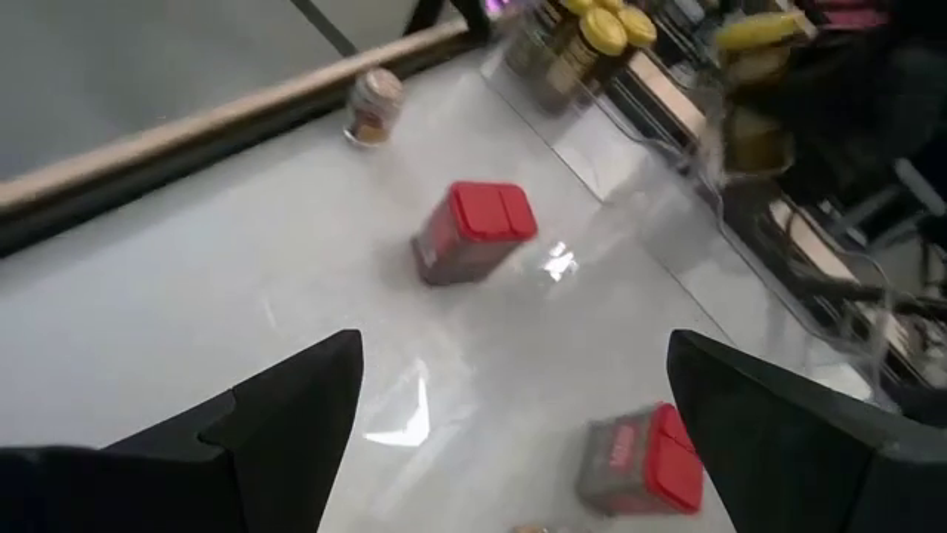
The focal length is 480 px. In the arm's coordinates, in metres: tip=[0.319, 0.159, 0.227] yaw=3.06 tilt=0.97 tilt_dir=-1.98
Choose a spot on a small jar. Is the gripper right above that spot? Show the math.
Small jar: pixel (376, 96)
Where the gripper would land: (332, 484)
Gap right in the picture: about -0.019 m (as if seen from straight overhead; perspective puts the point's pixel right of the landing spot)
Gap up in the picture: about 0.272 m
Picture right, in the arm's axes = (cos(yaw), sin(yaw)) = (cos(3.06), sin(3.06)) = (-0.997, 0.082)
Picture up, in the arm's axes = (-sin(yaw), cos(yaw)) = (-0.082, -0.997)
Move = gap right * picture right + gap up * picture up = -0.019 * (-0.997, 0.082) + 0.272 * (-0.082, -0.997) = (-0.003, -0.273) m
Target = tip + move = (0.319, 0.159) + (-0.003, -0.273) = (0.316, -0.114) m
Distance to move = sqrt((-0.003)^2 + (-0.273)^2) = 0.273 m
Lined up (within 0.02 m)? 0.273 >= 0.02, so no
